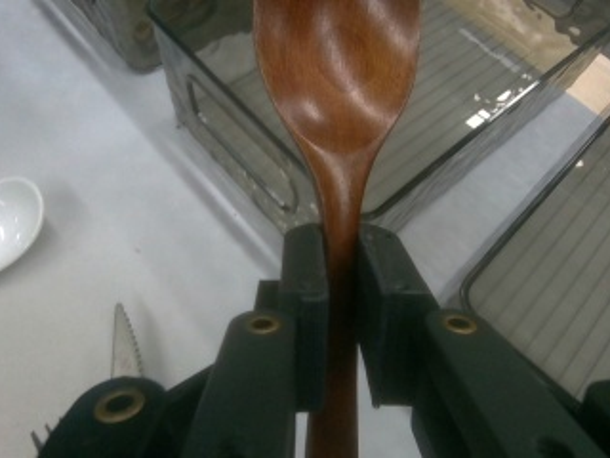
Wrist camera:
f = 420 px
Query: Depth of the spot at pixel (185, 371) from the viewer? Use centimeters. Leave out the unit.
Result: 19.8
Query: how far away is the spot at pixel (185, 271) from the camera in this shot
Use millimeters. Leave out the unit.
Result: 219
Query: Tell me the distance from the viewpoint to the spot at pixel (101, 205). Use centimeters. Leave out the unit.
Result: 23.2
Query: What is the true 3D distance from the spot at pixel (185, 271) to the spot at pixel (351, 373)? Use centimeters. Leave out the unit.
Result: 14.9
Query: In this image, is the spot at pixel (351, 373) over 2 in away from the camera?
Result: yep
